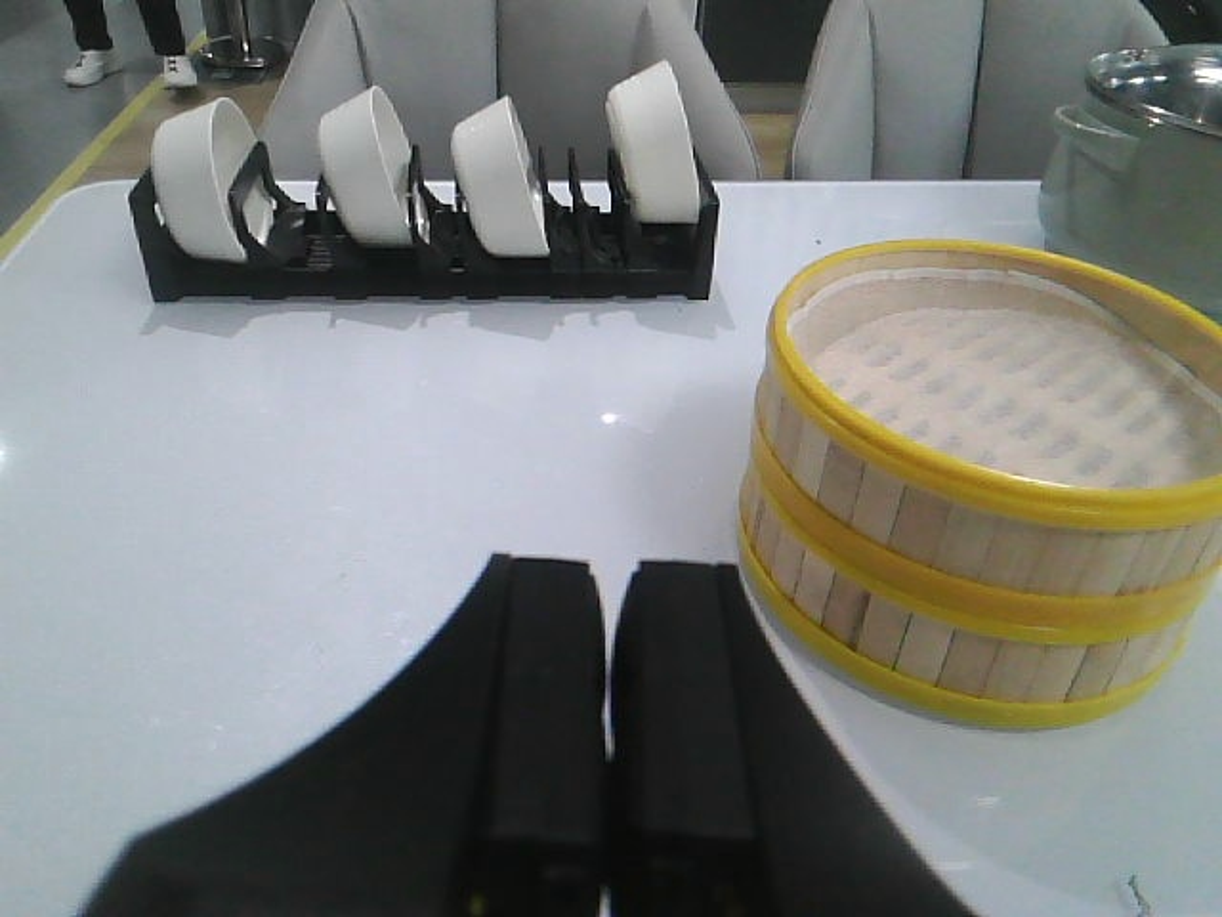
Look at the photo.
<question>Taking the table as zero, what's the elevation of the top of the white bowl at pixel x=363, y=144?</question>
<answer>121 millimetres.</answer>
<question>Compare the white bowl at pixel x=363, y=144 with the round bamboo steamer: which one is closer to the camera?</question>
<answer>The round bamboo steamer.</answer>
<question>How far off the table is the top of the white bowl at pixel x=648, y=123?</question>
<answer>146 millimetres.</answer>
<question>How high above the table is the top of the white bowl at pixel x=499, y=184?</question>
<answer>122 millimetres.</answer>
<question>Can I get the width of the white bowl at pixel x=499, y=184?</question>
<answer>51 millimetres.</answer>
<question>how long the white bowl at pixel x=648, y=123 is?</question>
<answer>105 millimetres.</answer>
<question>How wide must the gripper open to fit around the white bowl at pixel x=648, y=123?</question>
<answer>52 millimetres.</answer>
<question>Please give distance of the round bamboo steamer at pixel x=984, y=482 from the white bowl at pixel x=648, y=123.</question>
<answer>397 millimetres.</answer>
